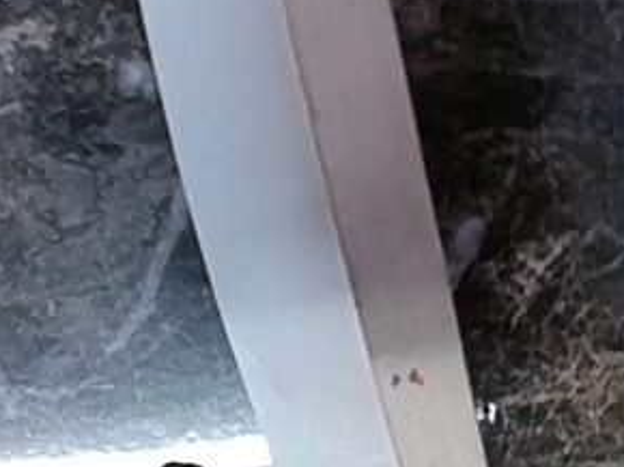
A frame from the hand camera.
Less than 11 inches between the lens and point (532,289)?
yes

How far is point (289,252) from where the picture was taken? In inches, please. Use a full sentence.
The photo places point (289,252) at a depth of 4.8 inches.

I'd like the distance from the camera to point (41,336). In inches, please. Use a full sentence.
The z-distance from the camera to point (41,336) is 5.7 inches.

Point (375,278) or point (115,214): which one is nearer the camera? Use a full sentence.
Weighing point (375,278) against point (115,214) for camera distance, the nearer is point (375,278).

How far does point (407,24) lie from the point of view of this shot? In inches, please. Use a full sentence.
The photo places point (407,24) at a depth of 4.9 inches.

